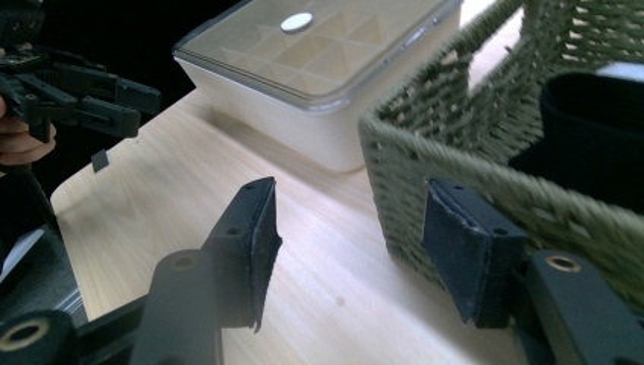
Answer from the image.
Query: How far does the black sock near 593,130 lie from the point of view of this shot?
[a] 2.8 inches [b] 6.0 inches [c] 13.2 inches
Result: [b] 6.0 inches
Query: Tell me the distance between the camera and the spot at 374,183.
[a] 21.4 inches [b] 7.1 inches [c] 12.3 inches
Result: [b] 7.1 inches
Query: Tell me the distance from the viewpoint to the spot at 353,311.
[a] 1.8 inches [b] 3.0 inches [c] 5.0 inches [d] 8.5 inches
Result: [d] 8.5 inches
